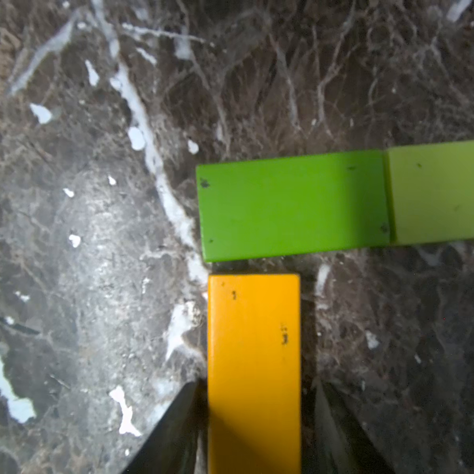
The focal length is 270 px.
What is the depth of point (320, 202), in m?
0.09
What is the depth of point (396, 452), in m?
0.10
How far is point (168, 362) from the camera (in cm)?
9.7
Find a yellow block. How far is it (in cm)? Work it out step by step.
Location: (254, 341)
Endpoints: (207, 374), (300, 374)
Apparent size = 300 - 207 = 93 px
True size ≈ 2.9 cm
Depth = focal length * true size / apparent size = 270 * 2.9 / 93 = 8.4 cm
